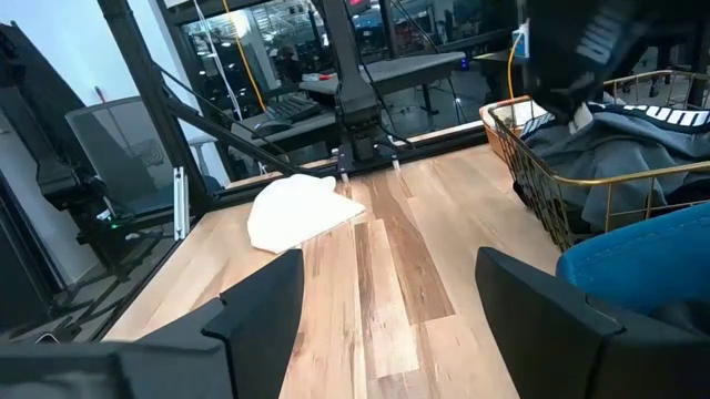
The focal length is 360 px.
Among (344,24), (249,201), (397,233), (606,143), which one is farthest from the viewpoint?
(249,201)

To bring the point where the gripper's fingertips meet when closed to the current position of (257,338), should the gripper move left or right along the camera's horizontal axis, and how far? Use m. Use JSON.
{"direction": "left", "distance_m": 0.031}

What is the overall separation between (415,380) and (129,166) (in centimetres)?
282.7

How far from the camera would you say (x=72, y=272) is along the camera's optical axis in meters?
2.692

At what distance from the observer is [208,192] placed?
2.538 ft

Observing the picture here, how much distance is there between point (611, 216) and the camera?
0.885ft

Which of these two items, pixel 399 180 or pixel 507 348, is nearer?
pixel 507 348

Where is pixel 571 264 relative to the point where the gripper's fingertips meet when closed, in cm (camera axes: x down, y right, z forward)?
(1.0, 8.4, 5.2)

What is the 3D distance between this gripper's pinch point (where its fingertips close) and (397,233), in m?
0.390

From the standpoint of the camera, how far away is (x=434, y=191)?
0.591m

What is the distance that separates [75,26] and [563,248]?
326.3 cm

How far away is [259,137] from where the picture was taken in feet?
3.469

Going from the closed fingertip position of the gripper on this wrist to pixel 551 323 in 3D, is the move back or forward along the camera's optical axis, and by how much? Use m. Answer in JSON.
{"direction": "back", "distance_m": 0.038}

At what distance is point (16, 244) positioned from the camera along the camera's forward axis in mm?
2262

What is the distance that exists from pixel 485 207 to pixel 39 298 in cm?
303.2

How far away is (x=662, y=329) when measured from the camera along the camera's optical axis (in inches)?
2.41

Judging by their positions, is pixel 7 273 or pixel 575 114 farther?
pixel 7 273

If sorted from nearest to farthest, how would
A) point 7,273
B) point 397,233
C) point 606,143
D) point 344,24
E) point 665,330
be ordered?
point 665,330
point 606,143
point 397,233
point 344,24
point 7,273

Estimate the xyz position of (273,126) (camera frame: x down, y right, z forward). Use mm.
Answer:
(-224, -267, 1080)

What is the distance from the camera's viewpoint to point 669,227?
0.175 m

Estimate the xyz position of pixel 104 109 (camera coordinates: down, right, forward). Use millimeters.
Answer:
(-622, -1736, 2400)

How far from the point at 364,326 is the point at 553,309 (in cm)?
29.7

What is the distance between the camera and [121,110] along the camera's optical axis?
2469mm

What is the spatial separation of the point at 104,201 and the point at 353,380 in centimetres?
77.1

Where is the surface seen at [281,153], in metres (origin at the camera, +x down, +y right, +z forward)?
(-0.141, -0.239, 1.060)

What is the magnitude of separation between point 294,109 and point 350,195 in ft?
2.335

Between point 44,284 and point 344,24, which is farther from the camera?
point 44,284
